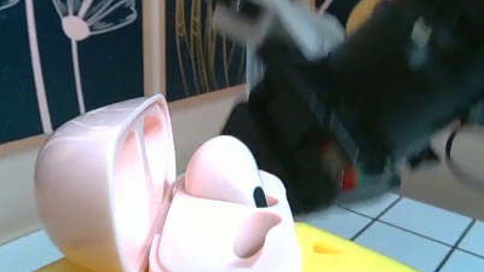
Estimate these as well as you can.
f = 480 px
Reading the scene right to left like a line of text, which comes first, the lid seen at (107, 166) or the pale pink earbud seen at (223, 172)? Answer: the pale pink earbud
Which would need a bigger patch of clear table to be put down, the pale pink earbud seen at (223, 172) or the lid? Answer: the lid
Does the lid need a bigger clear spot on the shelf than the pale pink earbud seen at (223, 172) before the robot sets it down? Answer: yes
From the camera's view, a person staring at the lid hears 'look at the pale pink earbud seen at (223, 172)'. Which way do they turn, right or left? Answer: right
